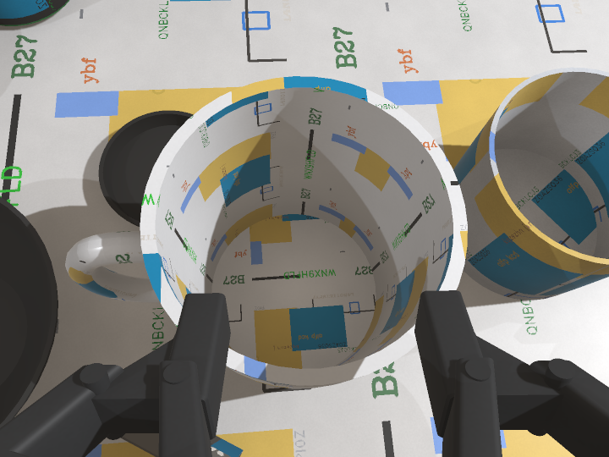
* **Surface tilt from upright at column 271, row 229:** 90 degrees
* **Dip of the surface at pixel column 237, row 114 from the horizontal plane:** 90 degrees
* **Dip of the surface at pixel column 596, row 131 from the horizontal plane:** 90 degrees
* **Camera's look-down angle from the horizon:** 71 degrees
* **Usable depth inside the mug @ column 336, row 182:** 101 mm
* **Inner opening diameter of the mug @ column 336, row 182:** 84 mm
